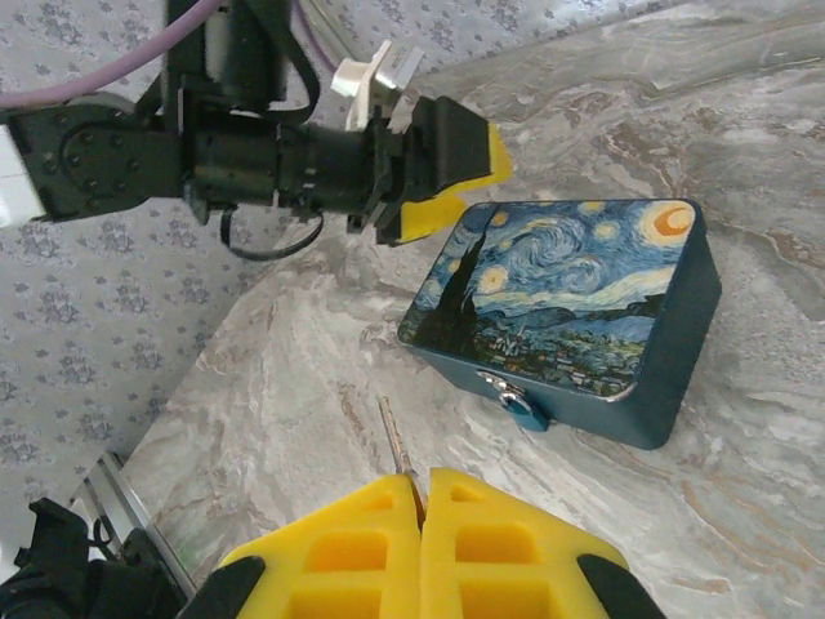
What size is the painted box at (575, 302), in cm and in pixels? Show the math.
Actual span ≈ 18.4 cm
Edges: (439, 252), (700, 348)
Apparent span = sqrt((700 - 439)^2 + (348 - 252)^2) = 278 px
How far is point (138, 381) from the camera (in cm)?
71.5
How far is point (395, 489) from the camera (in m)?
0.08
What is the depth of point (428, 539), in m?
0.07
